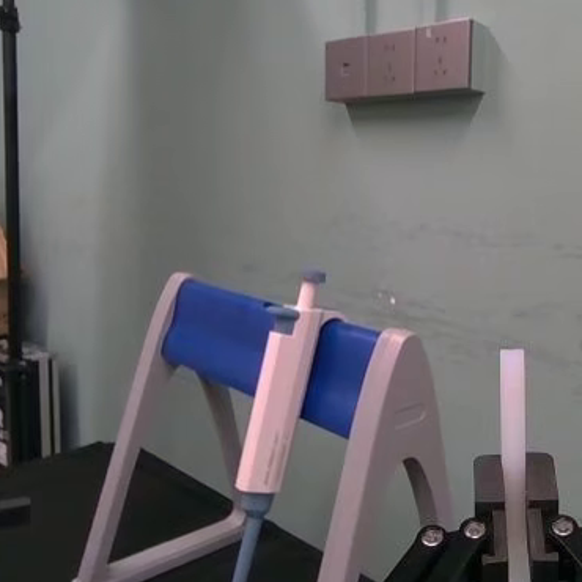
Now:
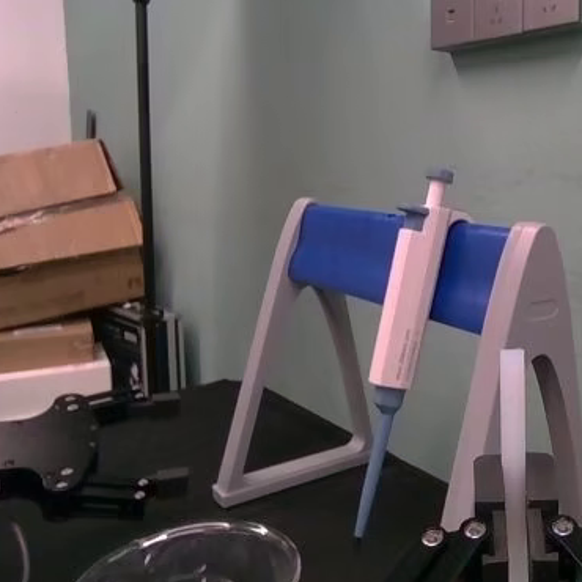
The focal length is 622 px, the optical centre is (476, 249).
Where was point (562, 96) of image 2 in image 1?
[453, 156]
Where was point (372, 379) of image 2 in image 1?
[239, 482]
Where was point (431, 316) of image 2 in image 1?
[302, 416]
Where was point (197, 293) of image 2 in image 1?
[74, 331]
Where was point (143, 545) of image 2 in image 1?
out of view
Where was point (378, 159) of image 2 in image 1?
[271, 204]
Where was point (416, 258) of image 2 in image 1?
[285, 362]
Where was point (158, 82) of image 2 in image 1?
[32, 103]
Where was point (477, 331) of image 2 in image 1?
[345, 435]
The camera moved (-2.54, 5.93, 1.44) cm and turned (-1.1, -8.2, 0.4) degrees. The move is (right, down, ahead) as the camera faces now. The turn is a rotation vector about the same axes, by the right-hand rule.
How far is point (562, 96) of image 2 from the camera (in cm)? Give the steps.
Same point in image 1: (453, 156)
Lens distortion: small
With the camera's turn undone = (453, 156) rotated by (1.1, 8.2, -0.4) degrees = (542, 143)
Shift in y = 143 - 96 = 47 px
Pixels from centre = 143 - 249 = -106 px
Depth = (focal length · move down - pixels from centre · move ahead) / shift = (622 · 5.93 - (-106) · 1.44) / 47 = (3688.46 - (-152.64)) / 47 = 3841.1 / 47 = 81.7 cm
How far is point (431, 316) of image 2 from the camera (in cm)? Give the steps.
Same point in image 1: (302, 416)
Lens distortion: small
With the camera's turn undone = (302, 416) rotated by (1.1, 8.2, -0.4) degrees = (397, 400)
Shift in y = 400 - 316 = 84 px
Pixels from centre = 400 - 249 = 151 px
Depth = (focal length · move down - pixels from centre · move ahead) / shift = (622 · 5.93 - 151 · 1.44) / 84 = (3688.46 - 217.44) / 84 = 3471.02 / 84 = 41.3 cm
